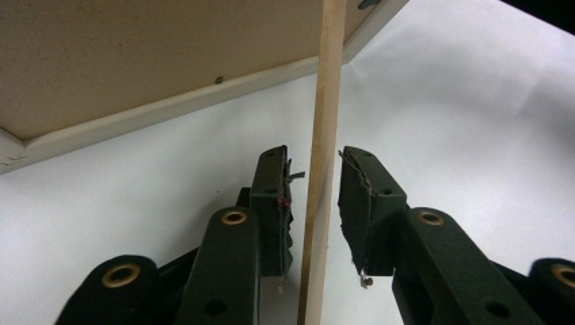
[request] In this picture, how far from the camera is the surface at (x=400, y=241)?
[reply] 2.7 in from the camera.
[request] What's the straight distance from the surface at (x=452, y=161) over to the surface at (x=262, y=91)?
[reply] The distance is about 5.8 in.
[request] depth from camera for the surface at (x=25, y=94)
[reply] 4.7 in from the camera.
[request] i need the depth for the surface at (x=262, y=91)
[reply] It's 8.7 in away.
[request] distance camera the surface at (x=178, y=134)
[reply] Roughly 7.4 in.
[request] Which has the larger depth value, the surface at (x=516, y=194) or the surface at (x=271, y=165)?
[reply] The surface at (x=516, y=194) is more distant.
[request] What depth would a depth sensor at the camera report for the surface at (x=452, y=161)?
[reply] It's 8.3 in away.
